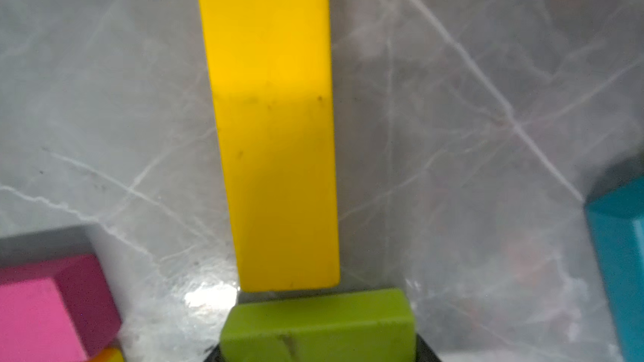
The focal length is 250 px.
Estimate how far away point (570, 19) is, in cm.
7.1
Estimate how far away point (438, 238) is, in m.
0.086
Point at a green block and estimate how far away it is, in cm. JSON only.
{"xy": [322, 349], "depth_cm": 7.6}
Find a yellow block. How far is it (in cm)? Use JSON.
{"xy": [267, 37], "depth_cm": 5.8}
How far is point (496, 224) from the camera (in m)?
0.085
